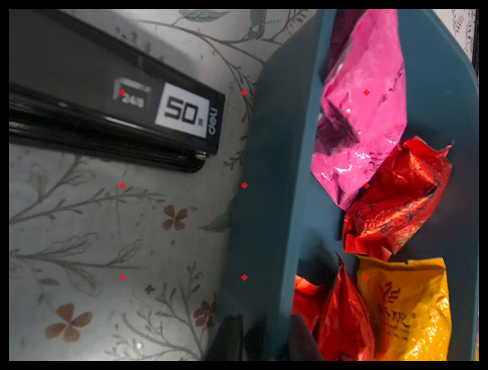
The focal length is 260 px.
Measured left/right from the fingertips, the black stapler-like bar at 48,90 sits 5.3 cm left.
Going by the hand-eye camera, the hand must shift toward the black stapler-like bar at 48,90 up.
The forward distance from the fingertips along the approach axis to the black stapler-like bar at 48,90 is 0.7 cm.
